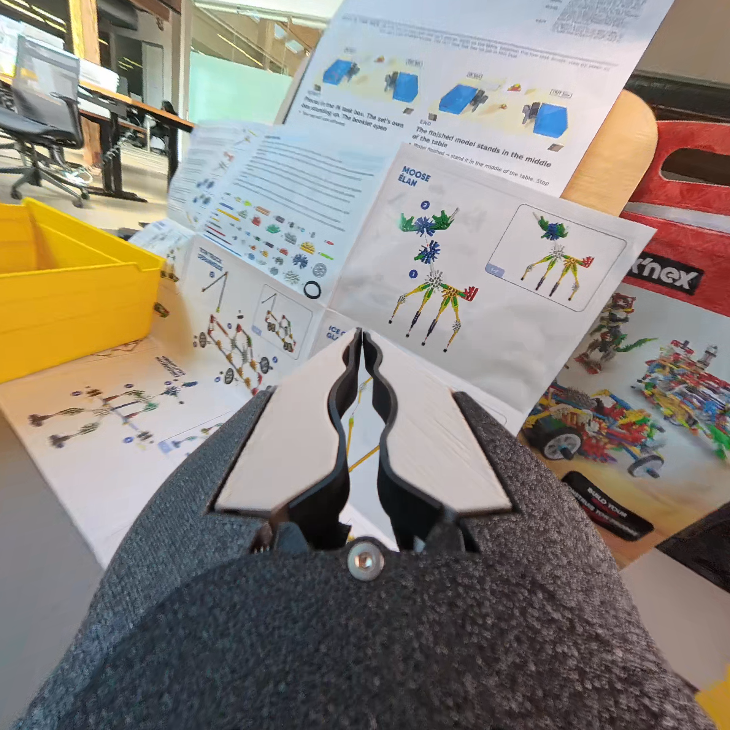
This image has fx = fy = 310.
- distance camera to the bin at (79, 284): 27.9 cm
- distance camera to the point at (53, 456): 23.0 cm
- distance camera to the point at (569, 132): 23.6 cm
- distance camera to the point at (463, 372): 24.3 cm
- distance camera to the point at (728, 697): 18.6 cm
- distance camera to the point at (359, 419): 27.3 cm
